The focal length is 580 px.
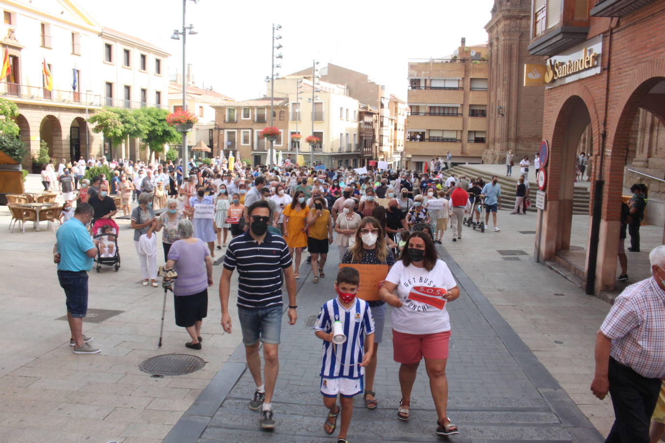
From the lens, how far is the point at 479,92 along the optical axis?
51.7 metres

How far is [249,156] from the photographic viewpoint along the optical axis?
6425 centimetres

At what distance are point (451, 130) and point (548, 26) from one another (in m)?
41.3

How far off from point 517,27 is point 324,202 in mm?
34642

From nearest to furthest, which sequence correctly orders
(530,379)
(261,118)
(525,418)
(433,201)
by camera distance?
(525,418) < (530,379) < (433,201) < (261,118)

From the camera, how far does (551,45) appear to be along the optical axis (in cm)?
1202

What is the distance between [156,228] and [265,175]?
1441 cm

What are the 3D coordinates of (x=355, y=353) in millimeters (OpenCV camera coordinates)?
(187, 1098, 4820)

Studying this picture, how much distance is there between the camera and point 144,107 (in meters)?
47.4

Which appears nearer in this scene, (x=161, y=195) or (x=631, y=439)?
(x=631, y=439)

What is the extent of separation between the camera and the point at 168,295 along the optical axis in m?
9.75

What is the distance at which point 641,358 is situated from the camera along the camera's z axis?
3.95 metres

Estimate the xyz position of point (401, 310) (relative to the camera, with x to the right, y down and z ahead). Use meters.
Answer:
(0.62, 0.80, 5.19)

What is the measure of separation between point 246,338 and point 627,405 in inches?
126

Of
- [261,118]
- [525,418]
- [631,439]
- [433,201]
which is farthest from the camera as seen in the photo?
[261,118]

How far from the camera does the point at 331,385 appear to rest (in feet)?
15.8

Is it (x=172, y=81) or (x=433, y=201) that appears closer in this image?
(x=433, y=201)

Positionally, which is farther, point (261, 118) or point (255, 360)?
point (261, 118)

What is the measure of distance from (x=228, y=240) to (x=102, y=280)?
5.86 metres

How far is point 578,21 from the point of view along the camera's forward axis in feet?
36.7

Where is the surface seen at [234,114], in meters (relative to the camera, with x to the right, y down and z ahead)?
(-10.93, -11.95, 64.56)

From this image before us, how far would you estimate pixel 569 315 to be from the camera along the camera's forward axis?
931 cm

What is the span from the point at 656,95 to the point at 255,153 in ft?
173
